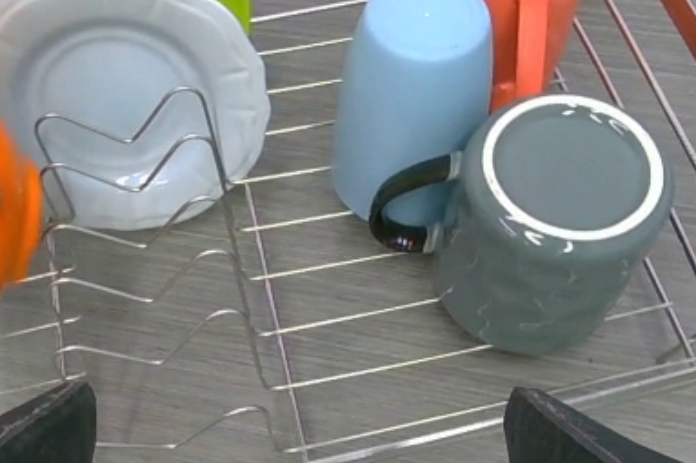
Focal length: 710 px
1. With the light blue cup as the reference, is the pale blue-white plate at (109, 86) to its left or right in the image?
Left
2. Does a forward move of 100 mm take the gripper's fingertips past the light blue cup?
No
